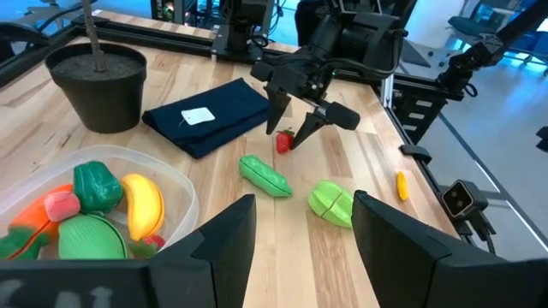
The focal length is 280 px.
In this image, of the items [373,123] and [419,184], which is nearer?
[419,184]

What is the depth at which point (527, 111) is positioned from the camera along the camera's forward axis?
3269 mm

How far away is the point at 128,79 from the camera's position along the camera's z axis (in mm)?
372

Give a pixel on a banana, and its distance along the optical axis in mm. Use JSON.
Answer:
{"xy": [143, 203], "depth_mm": 300}

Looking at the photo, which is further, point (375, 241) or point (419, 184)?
point (419, 184)

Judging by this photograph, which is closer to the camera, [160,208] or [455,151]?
[160,208]

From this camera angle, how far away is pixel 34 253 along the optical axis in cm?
25.1

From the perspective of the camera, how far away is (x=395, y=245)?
0.073 meters

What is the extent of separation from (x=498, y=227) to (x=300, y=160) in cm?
190.2

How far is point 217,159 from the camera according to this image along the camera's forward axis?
425 mm

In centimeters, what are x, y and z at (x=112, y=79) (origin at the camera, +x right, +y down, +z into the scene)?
(-21.2, -10.0, 35.5)

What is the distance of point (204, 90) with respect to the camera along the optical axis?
56.8 centimetres

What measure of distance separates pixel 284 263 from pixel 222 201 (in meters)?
0.115

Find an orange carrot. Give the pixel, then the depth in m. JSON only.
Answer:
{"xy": [38, 218], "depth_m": 0.259}

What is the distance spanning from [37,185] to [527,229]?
2404mm

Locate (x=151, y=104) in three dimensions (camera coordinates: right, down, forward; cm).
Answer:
(-22.4, -9.3, 49.5)

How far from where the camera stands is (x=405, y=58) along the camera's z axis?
145.11 inches

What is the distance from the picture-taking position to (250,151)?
0.452 metres

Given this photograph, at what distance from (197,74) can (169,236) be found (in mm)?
410
